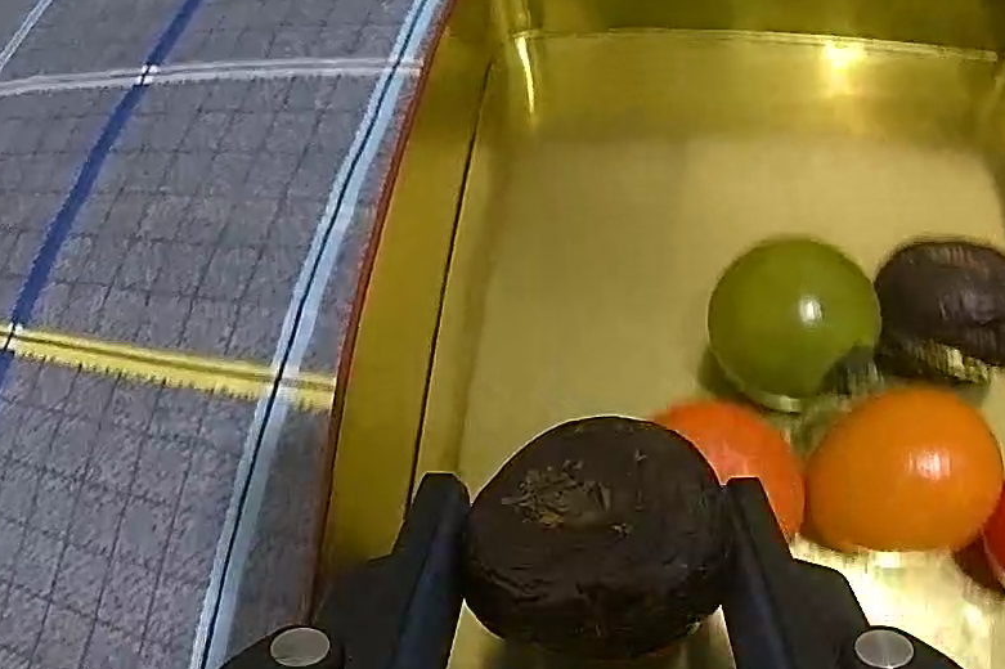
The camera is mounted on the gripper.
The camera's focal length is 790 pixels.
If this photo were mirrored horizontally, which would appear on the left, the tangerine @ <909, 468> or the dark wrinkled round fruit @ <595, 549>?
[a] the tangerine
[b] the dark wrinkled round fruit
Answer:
[a] the tangerine
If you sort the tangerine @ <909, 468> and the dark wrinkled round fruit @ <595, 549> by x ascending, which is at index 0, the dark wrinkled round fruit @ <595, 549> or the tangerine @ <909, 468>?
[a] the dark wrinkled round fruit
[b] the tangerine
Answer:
[a] the dark wrinkled round fruit
